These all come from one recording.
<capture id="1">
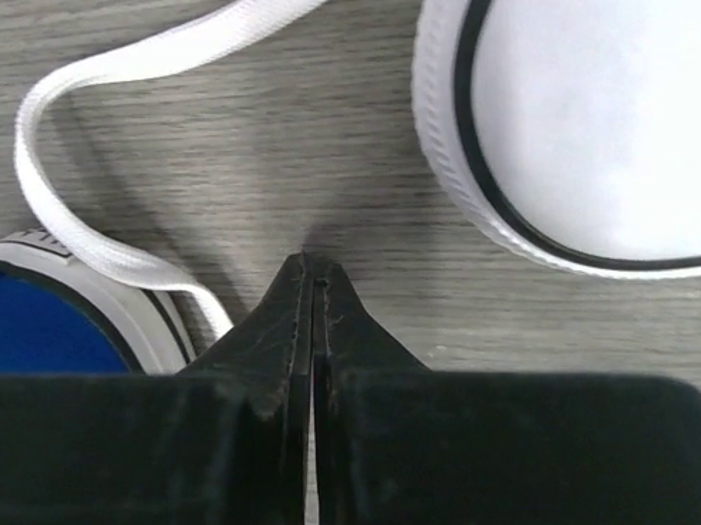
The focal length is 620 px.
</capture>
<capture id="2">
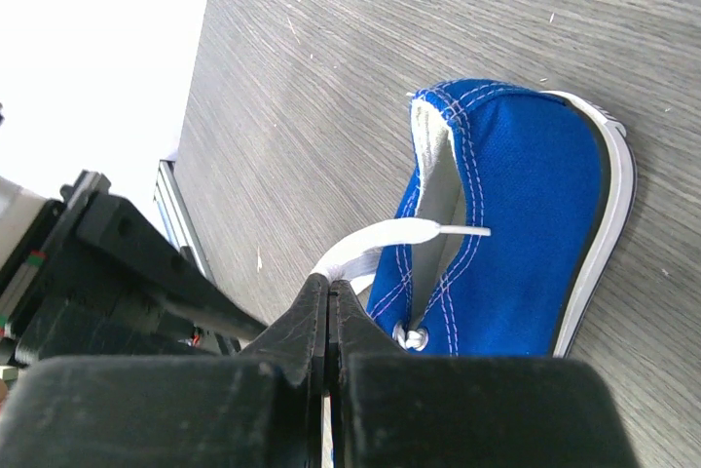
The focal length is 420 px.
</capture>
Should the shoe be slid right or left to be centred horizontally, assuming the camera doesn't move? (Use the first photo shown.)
right
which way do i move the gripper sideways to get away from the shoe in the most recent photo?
left
